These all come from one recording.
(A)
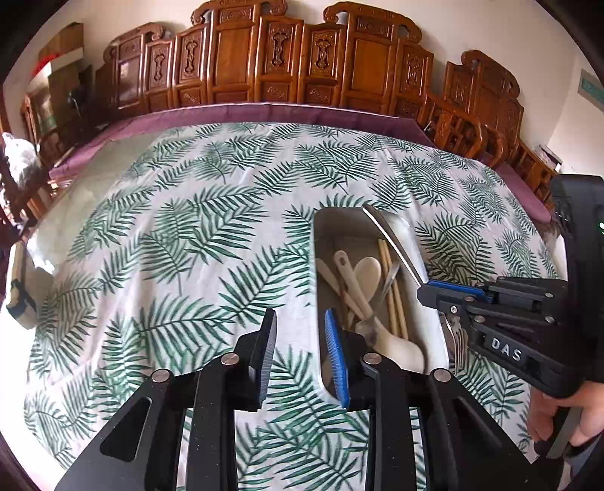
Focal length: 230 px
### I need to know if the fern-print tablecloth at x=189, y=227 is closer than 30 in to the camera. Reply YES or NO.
YES.

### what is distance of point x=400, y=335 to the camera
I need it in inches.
9.1 in.

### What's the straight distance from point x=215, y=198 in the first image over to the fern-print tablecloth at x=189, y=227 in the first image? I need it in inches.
2.7 in.

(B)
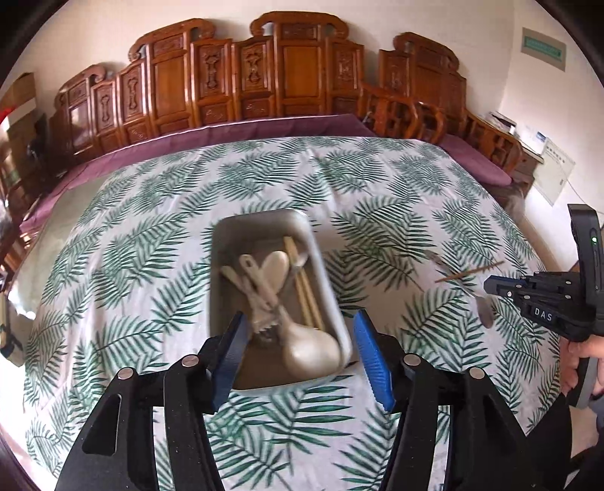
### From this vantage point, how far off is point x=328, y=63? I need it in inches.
35.3 in.

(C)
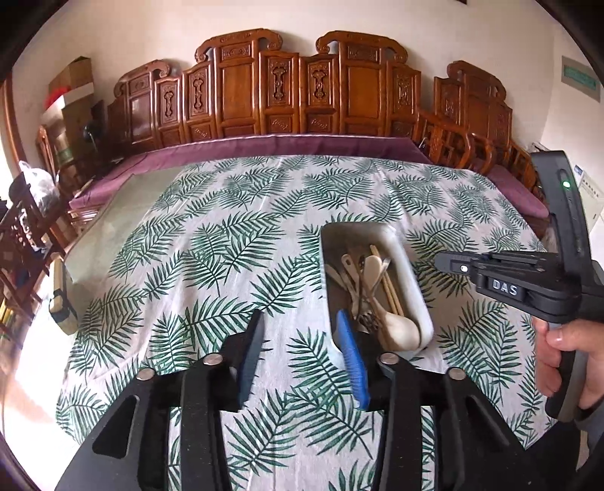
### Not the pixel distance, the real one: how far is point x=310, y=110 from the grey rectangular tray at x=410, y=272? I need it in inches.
45.0 in.

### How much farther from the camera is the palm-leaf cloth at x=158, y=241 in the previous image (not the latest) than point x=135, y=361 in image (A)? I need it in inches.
5.4 in.

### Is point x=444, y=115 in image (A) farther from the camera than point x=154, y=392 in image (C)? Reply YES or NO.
YES.

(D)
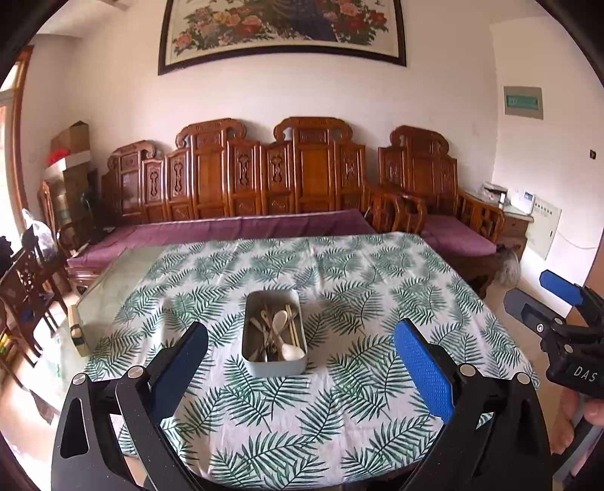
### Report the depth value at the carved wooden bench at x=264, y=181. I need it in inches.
56.6 in.

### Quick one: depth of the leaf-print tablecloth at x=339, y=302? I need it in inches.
23.1 in.

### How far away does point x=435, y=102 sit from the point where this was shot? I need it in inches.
49.5 in.

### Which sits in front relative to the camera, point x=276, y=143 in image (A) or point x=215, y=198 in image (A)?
Point x=215, y=198 in image (A).

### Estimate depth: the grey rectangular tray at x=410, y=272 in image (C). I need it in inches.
11.3 in.

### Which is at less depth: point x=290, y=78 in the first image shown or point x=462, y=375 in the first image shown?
Point x=462, y=375 in the first image shown.

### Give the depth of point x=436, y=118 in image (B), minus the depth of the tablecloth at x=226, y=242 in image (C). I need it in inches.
10.5 in.

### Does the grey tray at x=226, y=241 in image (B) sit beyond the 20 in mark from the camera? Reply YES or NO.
NO.

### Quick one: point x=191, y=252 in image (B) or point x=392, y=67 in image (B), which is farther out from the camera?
Point x=392, y=67 in image (B).

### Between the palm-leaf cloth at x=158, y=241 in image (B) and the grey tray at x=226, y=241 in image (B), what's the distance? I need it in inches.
5.3 in.

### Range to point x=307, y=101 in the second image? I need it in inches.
40.2 in.

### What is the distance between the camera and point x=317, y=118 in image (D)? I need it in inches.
51.8 in.

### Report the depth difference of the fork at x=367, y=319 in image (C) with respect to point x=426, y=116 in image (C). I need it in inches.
-25.5 in.

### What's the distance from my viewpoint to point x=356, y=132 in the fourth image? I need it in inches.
54.7 in.

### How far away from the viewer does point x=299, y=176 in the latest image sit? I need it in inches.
56.8 in.

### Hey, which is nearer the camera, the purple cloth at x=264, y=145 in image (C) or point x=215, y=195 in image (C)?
Point x=215, y=195 in image (C).

